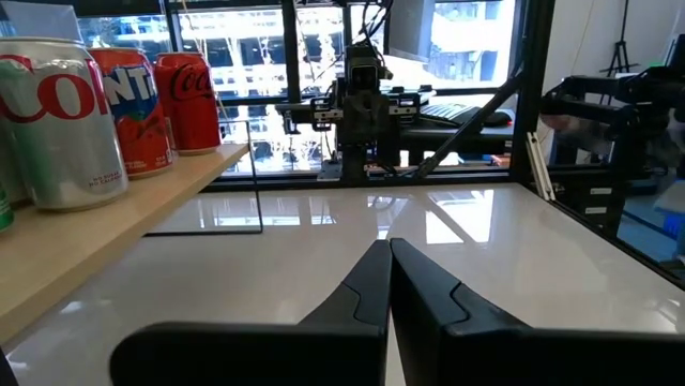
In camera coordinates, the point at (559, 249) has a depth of 18 inches.
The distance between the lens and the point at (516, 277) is 16 inches.
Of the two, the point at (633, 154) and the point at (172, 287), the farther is the point at (633, 154).
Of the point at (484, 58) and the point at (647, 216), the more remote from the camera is the point at (484, 58).
